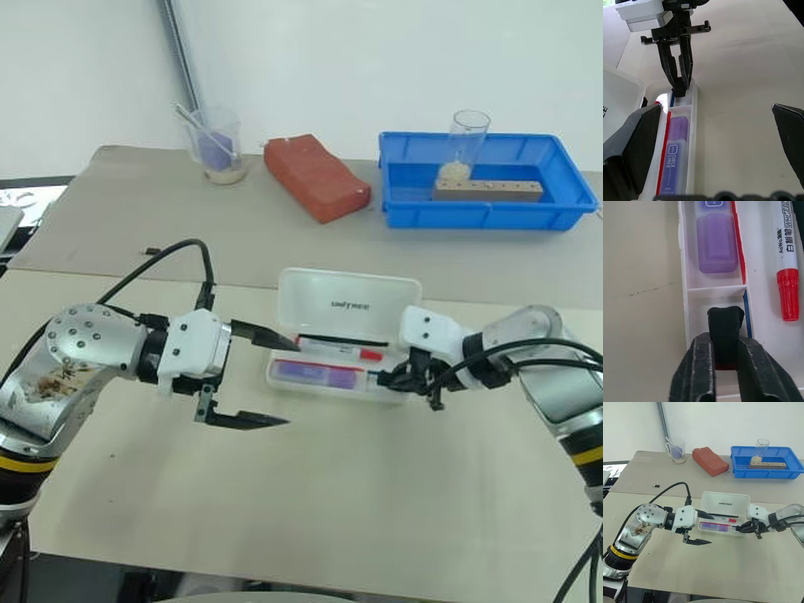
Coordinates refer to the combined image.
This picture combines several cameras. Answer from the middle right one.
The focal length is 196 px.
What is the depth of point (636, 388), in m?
0.12
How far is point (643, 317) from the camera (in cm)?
12.5
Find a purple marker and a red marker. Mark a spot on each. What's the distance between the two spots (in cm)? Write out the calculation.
Purple marker: pixel (717, 242), depth ≈ 12.1 cm
Red marker: pixel (788, 265), depth ≈ 12.0 cm
Offset in the image plane ≈ 4.6 cm
Depth offset = 12.1 - 12.0 = 0.1 cm
Total distance = √(offset in the image plane² + depth offset²) = √(4.6² + 0.1²) = 4.6 cm
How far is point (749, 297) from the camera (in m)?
0.12
